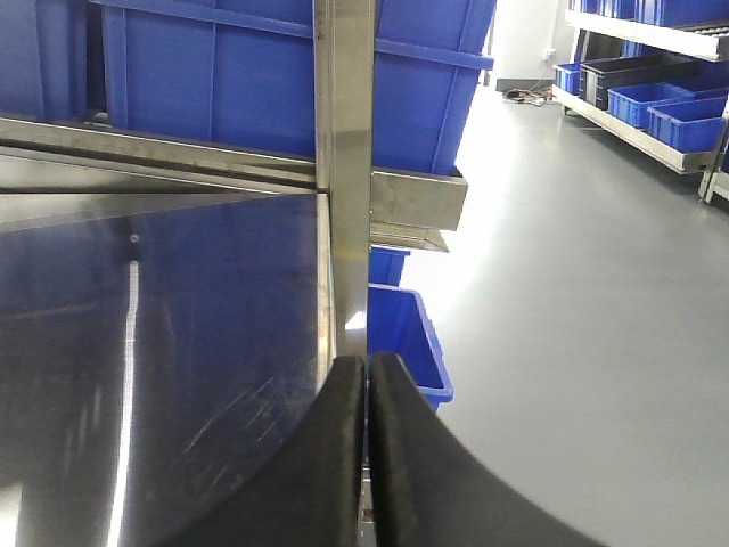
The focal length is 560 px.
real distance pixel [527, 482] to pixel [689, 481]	36.6 cm
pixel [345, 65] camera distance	59.8 cm
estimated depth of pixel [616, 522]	117.9 cm
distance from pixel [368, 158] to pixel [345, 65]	10.5 cm
